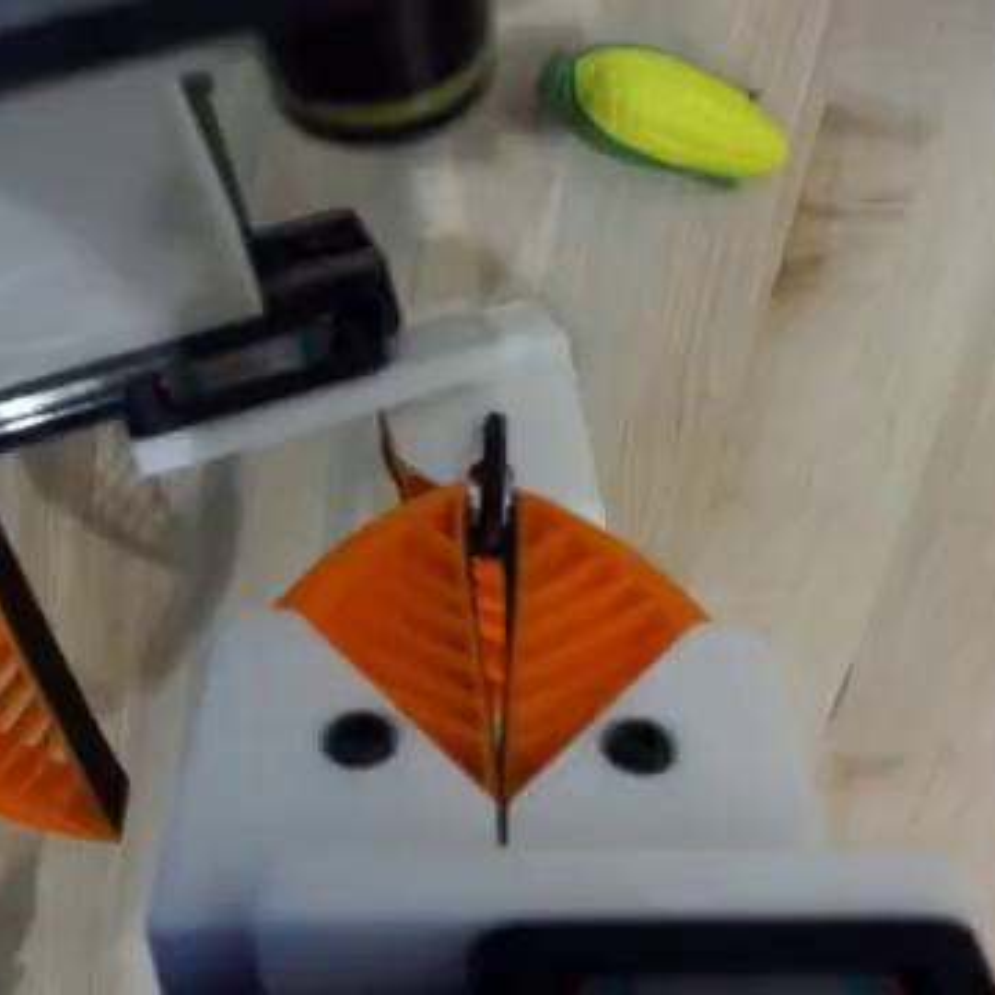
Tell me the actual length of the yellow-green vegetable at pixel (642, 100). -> Around 0.085 m long.
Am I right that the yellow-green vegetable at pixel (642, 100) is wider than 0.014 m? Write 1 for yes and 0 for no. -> 1
